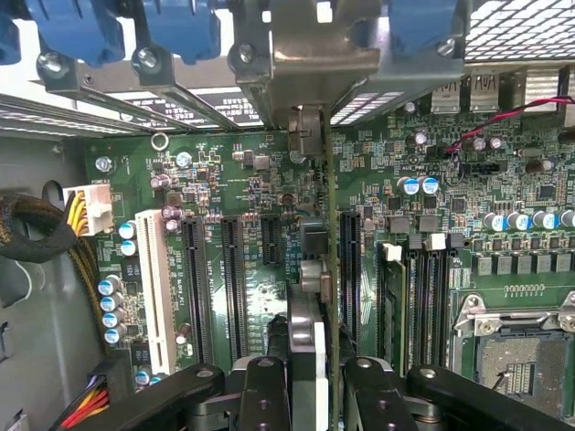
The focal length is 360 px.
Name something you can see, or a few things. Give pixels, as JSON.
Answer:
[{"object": "gpu", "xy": [315, 297]}]

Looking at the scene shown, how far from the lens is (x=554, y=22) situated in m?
0.099

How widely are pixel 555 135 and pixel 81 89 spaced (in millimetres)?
208

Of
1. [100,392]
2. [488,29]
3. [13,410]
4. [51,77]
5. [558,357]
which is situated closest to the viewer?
[51,77]

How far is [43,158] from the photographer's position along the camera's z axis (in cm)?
16.2

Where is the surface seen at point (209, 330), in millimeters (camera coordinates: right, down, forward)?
(-42, 62, 194)

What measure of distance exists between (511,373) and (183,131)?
22.0cm

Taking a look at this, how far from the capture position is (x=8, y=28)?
0.067 meters

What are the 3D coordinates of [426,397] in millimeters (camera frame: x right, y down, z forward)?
(36, 47, 92)

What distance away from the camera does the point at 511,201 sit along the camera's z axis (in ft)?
0.611

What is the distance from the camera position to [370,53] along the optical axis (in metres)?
0.071

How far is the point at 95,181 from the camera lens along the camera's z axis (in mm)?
184

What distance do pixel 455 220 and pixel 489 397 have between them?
117mm

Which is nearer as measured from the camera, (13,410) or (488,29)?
(488,29)

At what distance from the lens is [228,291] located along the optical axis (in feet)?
0.630

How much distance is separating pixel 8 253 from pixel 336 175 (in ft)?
0.467

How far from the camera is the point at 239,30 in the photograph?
71 mm

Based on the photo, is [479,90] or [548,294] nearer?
[479,90]
